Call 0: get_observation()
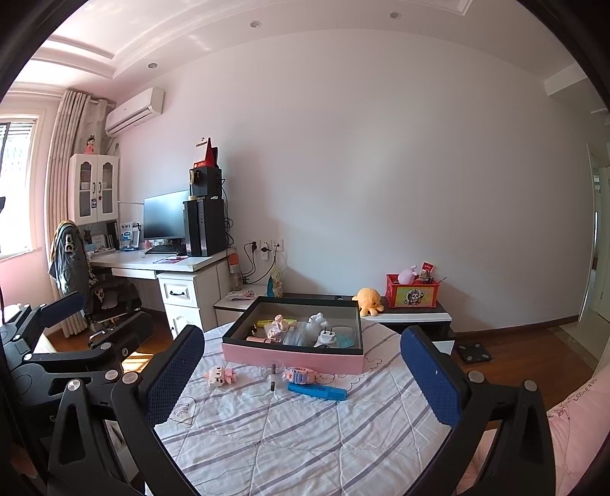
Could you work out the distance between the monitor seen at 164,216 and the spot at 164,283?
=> 0.64 metres.
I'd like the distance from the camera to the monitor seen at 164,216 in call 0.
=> 1.61 metres.
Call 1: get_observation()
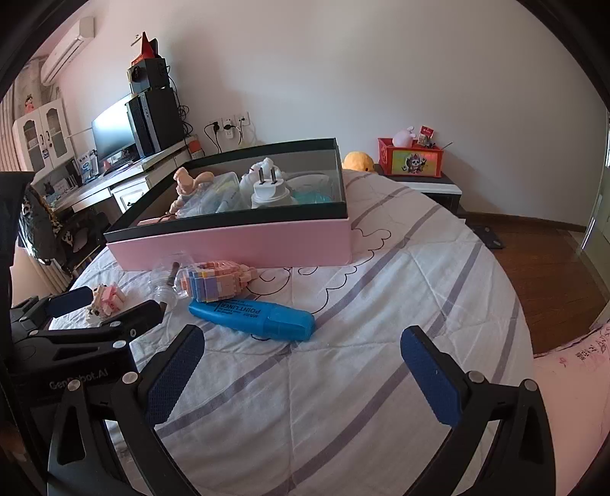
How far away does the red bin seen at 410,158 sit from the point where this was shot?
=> 1.02 metres.
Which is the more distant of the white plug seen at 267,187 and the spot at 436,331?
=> The white plug seen at 267,187.
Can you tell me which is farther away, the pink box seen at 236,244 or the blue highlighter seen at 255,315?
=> The pink box.
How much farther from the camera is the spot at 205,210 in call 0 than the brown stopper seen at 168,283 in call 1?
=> 1.16 metres.
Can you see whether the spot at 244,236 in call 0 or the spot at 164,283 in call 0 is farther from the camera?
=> The spot at 244,236 in call 0.
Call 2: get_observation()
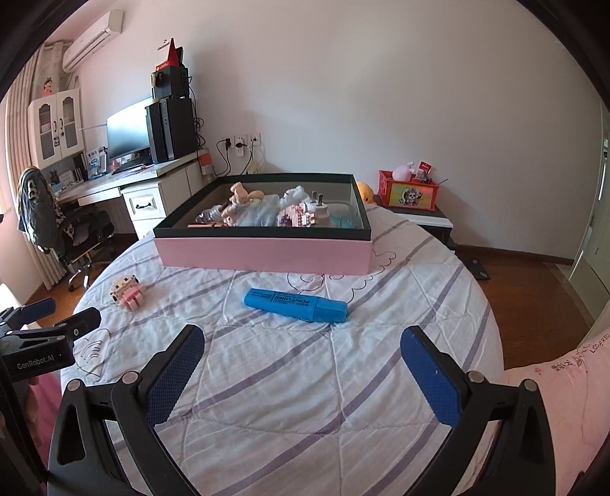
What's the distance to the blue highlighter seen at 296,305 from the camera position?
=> 0.22 metres.
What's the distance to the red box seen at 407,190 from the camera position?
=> 1.16 metres.
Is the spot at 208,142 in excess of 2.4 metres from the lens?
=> No.
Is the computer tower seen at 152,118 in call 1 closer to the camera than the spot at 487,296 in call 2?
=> Yes.
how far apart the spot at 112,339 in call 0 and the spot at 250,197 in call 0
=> 1.63 metres.
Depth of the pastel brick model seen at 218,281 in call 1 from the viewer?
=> 0.16 metres.
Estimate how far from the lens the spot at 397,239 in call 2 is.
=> 0.33 metres.
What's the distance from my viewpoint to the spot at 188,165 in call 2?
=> 1.16 metres.
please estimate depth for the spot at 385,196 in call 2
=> 1.20 metres.
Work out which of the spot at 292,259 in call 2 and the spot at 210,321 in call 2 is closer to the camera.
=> The spot at 210,321 in call 2.
